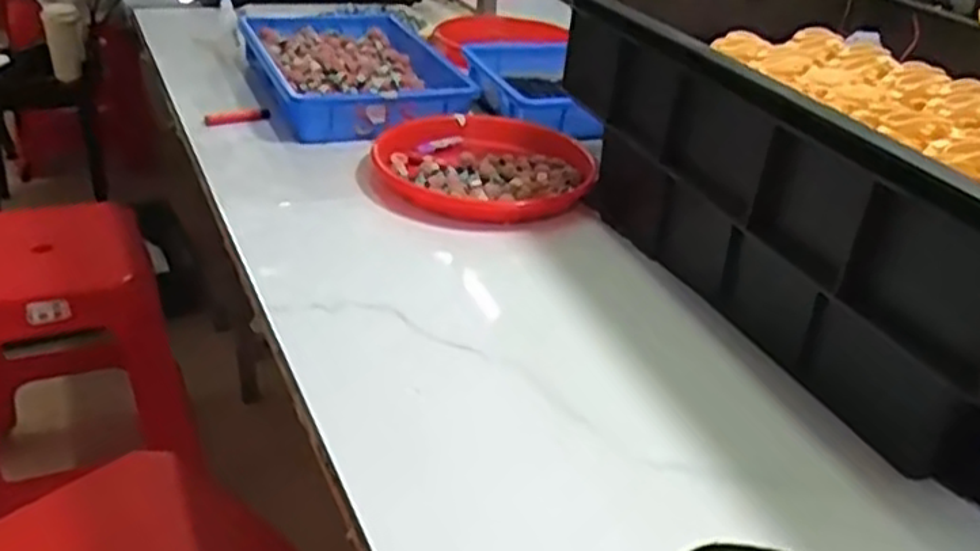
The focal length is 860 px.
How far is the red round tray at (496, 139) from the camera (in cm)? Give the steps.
Opposite edges: (370, 159), (596, 179)
Physical size ≈ 26.6 cm
Size in pixels = sqrt((596 - 370)^2 + (179 - 159)^2) = 227 px
Distance from the camera = focal length * physical size / size in pixels = 860 * 26.6 / 227 = 100.8 cm
